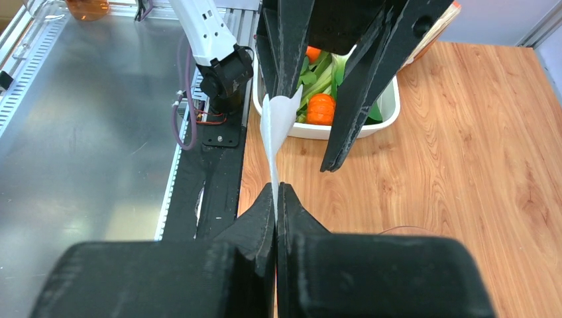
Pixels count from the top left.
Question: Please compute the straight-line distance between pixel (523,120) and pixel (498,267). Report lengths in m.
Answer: Just about 0.348m.

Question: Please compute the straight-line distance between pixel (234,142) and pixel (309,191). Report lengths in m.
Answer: Just about 0.171m.

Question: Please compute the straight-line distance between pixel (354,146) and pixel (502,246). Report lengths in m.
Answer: Just about 0.309m.

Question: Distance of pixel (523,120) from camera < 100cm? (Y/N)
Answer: Y

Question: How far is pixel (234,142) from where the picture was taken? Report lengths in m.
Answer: I'd say 0.554m.

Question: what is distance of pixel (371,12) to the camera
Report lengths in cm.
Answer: Pixel (371,12) sits about 15.2cm away.

